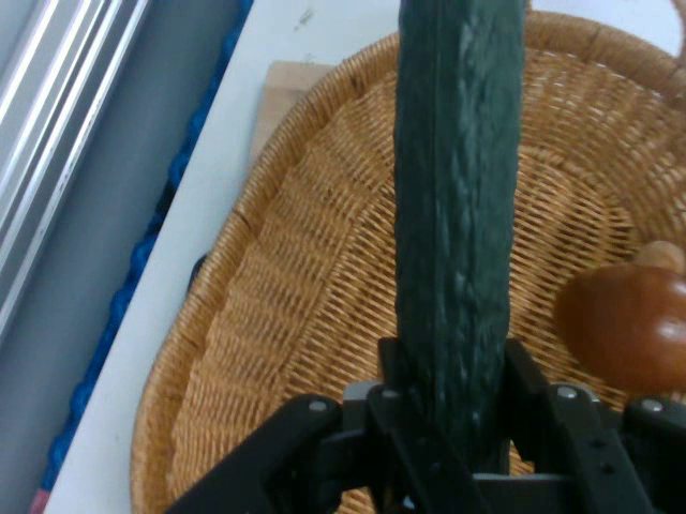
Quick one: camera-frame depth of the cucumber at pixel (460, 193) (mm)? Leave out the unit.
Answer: 143
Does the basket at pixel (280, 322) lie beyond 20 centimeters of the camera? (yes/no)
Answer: yes
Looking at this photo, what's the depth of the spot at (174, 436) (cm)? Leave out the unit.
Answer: 36.1
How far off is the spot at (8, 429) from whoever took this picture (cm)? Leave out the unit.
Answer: 52.5
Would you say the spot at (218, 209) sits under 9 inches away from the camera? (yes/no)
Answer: no
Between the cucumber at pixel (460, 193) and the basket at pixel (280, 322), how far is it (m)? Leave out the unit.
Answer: 0.244
